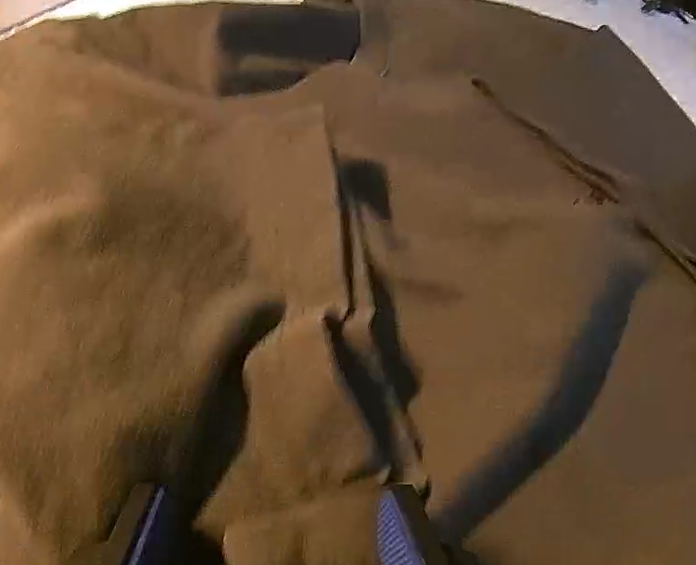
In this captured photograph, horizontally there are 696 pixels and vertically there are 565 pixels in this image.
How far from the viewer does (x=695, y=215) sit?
234mm

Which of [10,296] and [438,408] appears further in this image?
[438,408]

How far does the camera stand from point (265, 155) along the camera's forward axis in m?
0.174

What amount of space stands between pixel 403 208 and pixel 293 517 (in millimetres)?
111

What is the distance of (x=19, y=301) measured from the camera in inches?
4.68

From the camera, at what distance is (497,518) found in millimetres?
134

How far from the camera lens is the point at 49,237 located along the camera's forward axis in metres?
0.131

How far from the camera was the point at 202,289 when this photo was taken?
14.9 centimetres

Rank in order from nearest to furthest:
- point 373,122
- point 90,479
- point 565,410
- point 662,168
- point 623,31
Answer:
point 90,479, point 565,410, point 373,122, point 662,168, point 623,31

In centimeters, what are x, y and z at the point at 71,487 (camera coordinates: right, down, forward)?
(-5.7, 4.2, 10.4)

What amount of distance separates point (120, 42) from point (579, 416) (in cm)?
21.6

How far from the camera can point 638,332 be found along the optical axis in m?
0.188

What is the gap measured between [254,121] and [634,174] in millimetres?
175

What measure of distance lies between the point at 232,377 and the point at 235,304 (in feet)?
0.070

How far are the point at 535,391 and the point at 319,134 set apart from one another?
0.103m

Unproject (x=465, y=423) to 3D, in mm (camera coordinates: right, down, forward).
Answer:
(31, 35, 141)

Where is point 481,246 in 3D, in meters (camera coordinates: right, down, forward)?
(0.044, -0.012, 0.184)

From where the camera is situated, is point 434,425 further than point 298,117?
No

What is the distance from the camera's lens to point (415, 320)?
162 millimetres

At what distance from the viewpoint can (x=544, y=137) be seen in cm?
24.6

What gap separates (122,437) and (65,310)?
34 millimetres

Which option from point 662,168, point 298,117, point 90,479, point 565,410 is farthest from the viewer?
point 662,168
